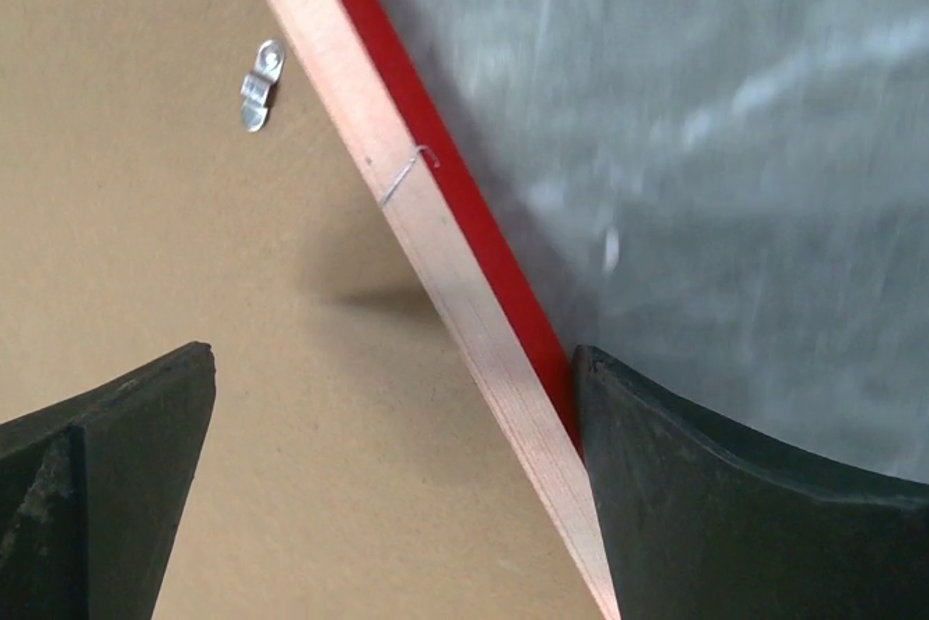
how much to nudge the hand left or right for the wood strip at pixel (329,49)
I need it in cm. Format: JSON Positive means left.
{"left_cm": 1.4}
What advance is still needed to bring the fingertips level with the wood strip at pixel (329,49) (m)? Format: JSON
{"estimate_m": 0.049}
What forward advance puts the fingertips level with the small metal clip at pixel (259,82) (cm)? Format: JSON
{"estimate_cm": 6.0}
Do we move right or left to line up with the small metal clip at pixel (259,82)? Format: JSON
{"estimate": "left"}
